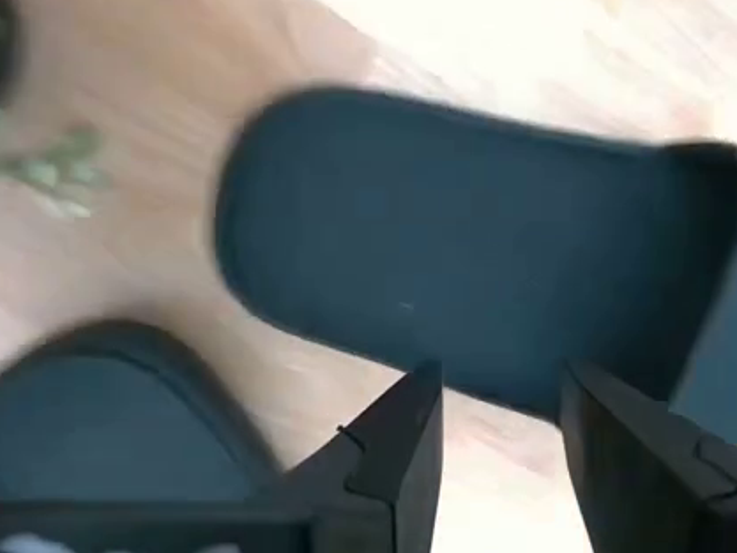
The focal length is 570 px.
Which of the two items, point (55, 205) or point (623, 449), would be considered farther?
point (55, 205)

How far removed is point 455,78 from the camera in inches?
7.13

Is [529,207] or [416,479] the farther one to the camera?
[529,207]

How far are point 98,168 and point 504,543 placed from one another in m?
0.197

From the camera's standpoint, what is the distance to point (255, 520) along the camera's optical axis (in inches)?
1.40

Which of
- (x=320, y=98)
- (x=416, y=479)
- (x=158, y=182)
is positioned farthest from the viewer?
(x=158, y=182)

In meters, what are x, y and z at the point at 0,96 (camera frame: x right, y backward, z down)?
(-0.111, -0.191, -0.055)

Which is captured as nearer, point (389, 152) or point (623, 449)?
point (623, 449)

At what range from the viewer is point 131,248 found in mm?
200

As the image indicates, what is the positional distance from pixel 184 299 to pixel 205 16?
0.295 feet

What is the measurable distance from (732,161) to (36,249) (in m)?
0.215

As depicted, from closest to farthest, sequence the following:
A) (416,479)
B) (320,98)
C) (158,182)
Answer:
(416,479) → (320,98) → (158,182)

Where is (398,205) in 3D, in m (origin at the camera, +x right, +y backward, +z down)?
(0.009, -0.163, -0.020)

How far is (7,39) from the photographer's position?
187 millimetres

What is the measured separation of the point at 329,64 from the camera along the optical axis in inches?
7.15

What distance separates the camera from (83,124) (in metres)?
0.192

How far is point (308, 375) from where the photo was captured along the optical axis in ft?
0.673

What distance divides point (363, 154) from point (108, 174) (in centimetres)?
8.8

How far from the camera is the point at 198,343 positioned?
8.07 inches

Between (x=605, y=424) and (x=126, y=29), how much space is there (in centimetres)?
17.9

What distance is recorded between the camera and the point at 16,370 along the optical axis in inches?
7.03

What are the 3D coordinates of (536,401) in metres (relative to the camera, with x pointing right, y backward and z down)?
(0.052, -0.172, 0.039)

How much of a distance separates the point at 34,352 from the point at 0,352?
0.042m
